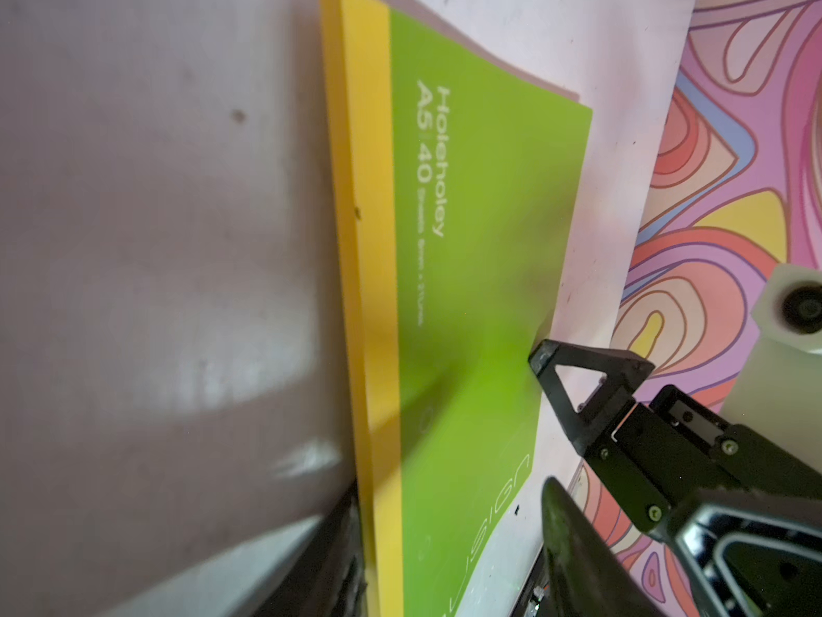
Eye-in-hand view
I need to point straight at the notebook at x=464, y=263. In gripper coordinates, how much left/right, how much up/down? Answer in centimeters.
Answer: Right 0.4 centimeters, then up 5.0 centimeters
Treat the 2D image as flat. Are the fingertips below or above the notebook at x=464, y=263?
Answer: Below
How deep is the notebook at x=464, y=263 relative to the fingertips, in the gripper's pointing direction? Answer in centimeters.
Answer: 3.5 centimeters
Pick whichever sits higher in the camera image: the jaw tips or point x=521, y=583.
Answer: The jaw tips
